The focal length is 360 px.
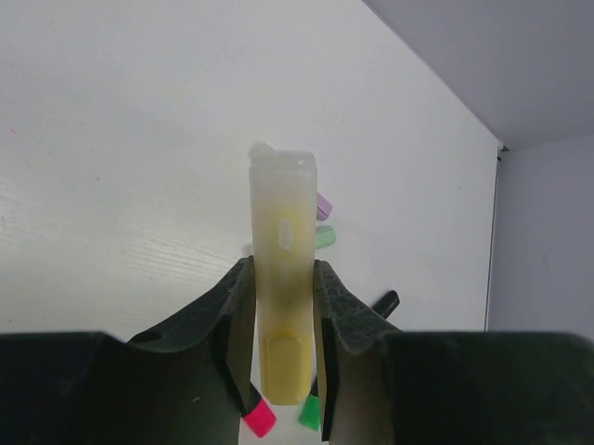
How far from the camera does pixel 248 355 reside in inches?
4.67

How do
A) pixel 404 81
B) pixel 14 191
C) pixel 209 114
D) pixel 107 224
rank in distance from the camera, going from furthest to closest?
pixel 404 81 > pixel 209 114 > pixel 107 224 > pixel 14 191

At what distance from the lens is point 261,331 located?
5.81 inches

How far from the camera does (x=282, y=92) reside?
41.6cm

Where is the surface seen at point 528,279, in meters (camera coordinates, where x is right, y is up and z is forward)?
(0.463, -0.105, 0.728)

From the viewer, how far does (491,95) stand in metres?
0.660

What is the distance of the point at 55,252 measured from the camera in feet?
0.882

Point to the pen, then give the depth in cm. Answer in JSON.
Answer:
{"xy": [281, 240], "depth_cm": 13.2}

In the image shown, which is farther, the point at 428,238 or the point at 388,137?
the point at 428,238

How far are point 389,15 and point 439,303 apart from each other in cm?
45.8

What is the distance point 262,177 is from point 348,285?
36.3cm

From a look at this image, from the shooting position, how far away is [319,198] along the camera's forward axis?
1.377ft

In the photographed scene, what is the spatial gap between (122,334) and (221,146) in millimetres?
193

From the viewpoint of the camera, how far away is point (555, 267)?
698mm

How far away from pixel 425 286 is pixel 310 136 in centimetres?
30.6

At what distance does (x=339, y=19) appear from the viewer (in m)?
0.484

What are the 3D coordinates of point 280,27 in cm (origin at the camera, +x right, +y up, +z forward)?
(-2.2, 23.4, 42.0)

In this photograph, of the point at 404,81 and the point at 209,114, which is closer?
the point at 209,114
